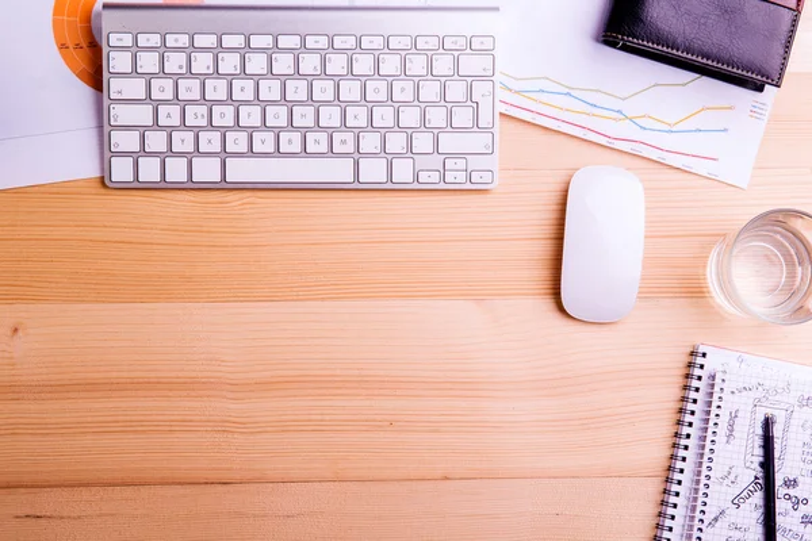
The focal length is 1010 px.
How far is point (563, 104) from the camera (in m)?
0.731
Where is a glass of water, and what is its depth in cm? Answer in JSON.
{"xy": [766, 268], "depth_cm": 73.4}
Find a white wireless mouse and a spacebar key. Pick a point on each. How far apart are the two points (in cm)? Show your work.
White wireless mouse: at (604, 245), depth ≈ 70.3 cm
Spacebar key: at (290, 171), depth ≈ 71.1 cm
Difference in the image plane ≈ 22.6 cm
Depth difference = 71.1 - 70.3 = 0.8 cm
Straight-line distance = sqrt(difference in the image plane^2 + depth difference^2) = sqrt(22.6^2 + 0.8^2) = 22.6 cm
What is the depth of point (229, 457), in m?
0.721
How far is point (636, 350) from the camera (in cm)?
72.9
